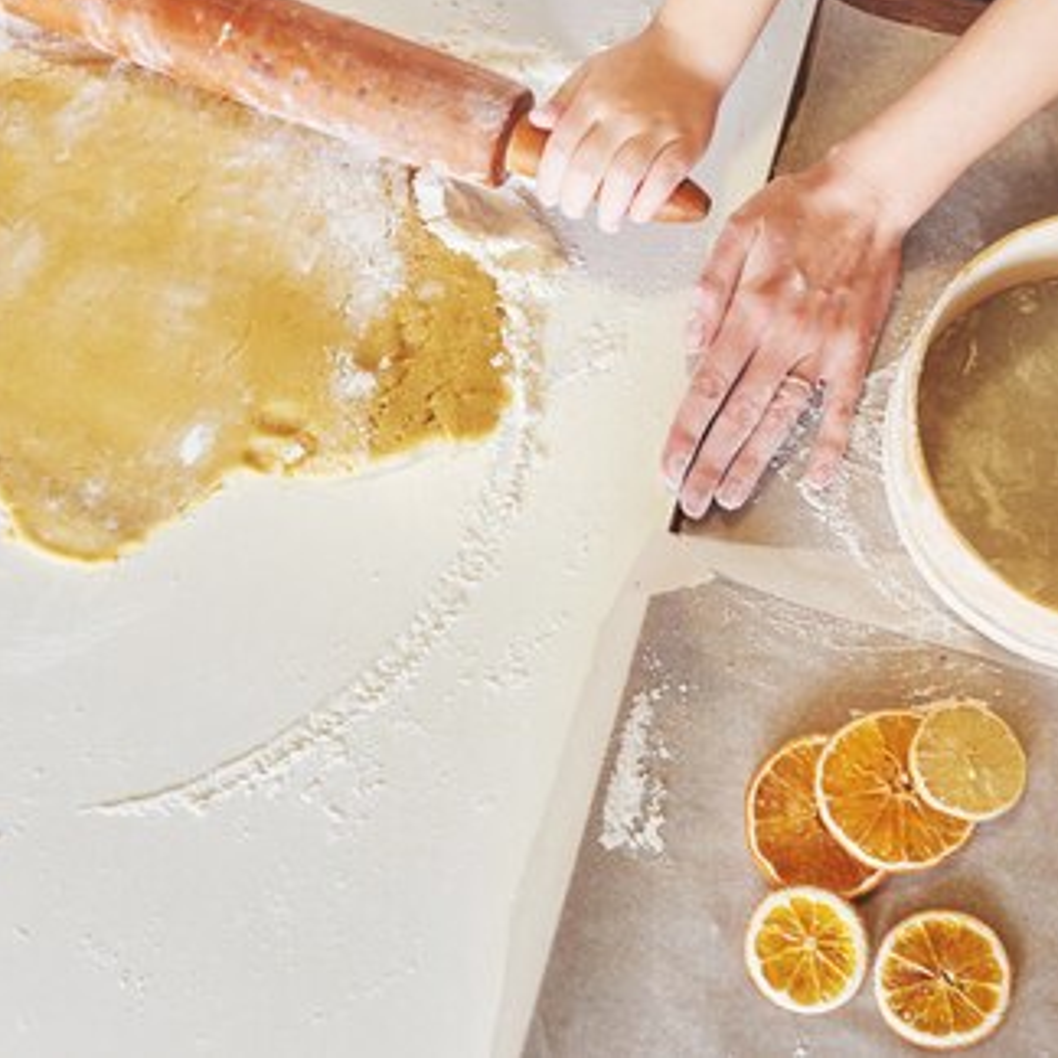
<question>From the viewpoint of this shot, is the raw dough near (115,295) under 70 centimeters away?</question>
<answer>No</answer>
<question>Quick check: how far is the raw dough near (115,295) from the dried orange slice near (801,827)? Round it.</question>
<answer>~38 centimeters</answer>
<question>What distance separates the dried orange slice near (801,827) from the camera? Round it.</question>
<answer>~105 centimeters</answer>
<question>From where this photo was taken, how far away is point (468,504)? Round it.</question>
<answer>~110 centimeters</answer>
